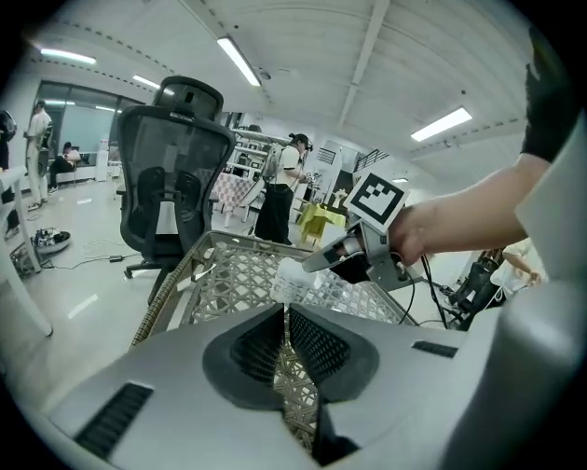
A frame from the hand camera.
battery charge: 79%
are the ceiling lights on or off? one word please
on
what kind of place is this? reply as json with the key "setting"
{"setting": "indoor lab or workshop"}
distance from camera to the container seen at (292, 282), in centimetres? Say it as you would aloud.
twenty-four centimetres
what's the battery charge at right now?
it's at 79%
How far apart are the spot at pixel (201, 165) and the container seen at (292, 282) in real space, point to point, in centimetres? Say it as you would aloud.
sixty-six centimetres
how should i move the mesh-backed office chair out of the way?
hold the backrest and roll it gently
